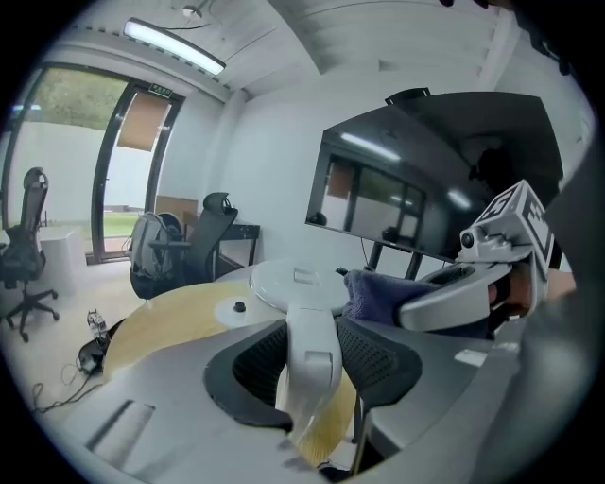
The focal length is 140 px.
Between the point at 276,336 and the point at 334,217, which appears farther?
the point at 334,217

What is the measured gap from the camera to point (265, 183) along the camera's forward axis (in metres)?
1.419

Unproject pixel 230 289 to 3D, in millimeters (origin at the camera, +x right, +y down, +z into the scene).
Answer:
(-281, 175, 478)

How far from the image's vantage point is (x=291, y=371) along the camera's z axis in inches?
2.92

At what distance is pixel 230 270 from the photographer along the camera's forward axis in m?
1.451

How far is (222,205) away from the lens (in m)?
0.940

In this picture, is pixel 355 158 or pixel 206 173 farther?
pixel 206 173

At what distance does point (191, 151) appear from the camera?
1.550 metres

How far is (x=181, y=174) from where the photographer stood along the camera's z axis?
1.546 meters

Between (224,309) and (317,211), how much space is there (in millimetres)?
732

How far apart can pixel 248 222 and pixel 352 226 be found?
4.137ft

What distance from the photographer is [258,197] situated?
147.0cm

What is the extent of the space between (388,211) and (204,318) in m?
0.738

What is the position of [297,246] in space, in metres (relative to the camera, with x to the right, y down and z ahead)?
(-0.077, 0.033, 1.260)

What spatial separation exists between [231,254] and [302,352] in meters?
1.833

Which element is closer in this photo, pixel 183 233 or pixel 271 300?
pixel 271 300

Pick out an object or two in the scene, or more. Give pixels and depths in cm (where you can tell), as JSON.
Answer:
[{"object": "kettle handle", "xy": [311, 345], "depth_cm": 8.5}, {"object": "large dark screen", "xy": [421, 189], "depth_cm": 42.8}, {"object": "flat lid", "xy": [291, 281]}, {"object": "cloth", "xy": [375, 294], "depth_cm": 10.3}]

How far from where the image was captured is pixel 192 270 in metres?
0.908
